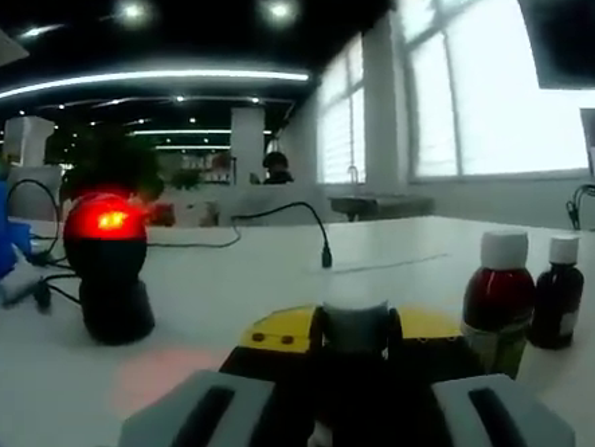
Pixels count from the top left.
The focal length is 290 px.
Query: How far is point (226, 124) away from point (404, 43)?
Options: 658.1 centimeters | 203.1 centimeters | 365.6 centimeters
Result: 365.6 centimeters
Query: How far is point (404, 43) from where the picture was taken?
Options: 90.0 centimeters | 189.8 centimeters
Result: 189.8 centimeters
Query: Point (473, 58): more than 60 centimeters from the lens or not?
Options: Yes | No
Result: Yes
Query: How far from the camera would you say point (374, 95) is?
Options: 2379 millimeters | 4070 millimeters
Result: 2379 millimeters
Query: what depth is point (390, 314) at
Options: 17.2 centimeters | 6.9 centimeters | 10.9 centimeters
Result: 10.9 centimeters
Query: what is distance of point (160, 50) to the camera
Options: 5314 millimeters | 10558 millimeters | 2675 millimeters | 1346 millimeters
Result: 2675 millimeters
